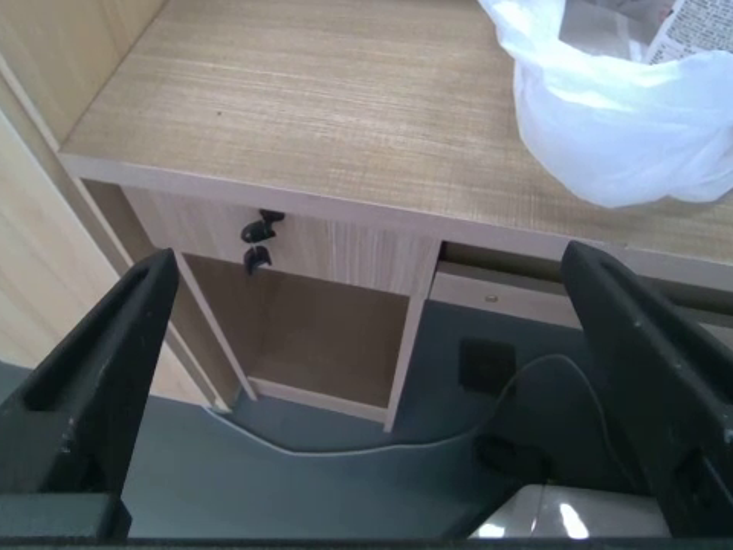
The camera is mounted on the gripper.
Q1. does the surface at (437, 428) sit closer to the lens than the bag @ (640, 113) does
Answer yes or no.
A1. no

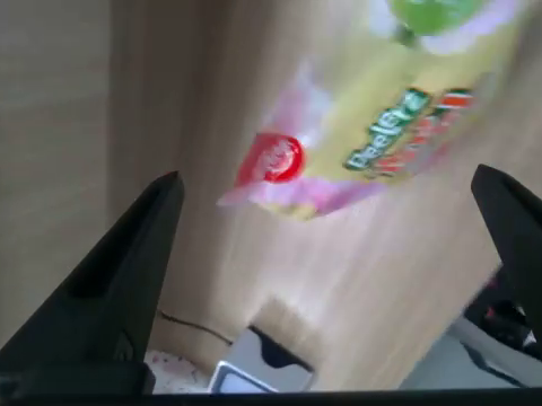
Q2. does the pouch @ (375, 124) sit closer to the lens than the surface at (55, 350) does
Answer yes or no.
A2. no

